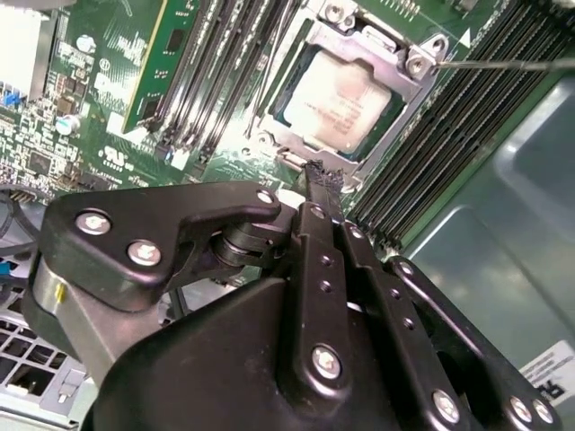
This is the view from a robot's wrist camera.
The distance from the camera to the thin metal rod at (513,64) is seventeen centimetres.
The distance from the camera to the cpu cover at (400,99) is eighteen centimetres.
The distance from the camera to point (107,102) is nineteen centimetres.
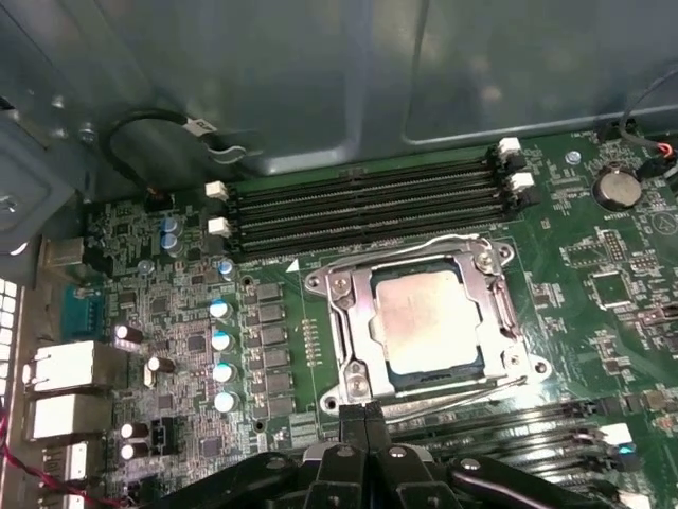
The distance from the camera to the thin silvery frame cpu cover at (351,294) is twenty centimetres.
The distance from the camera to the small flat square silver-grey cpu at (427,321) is nineteen centimetres.
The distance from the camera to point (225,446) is eighteen centimetres.
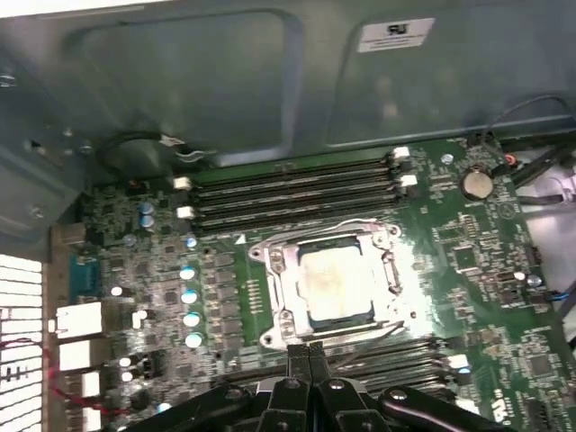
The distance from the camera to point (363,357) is twenty-two centimetres.
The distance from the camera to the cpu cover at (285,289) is twenty-three centimetres.
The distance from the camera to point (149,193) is twenty-four centimetres.
